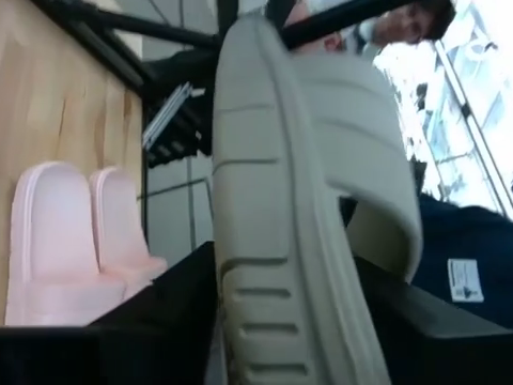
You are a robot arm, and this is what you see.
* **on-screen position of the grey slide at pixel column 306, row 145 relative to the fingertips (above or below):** above
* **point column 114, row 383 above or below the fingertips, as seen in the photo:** below
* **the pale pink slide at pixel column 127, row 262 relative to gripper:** left: 147 millimeters / down: 164 millimeters / forward: 270 millimeters
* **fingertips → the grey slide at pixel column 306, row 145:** 47 millimeters
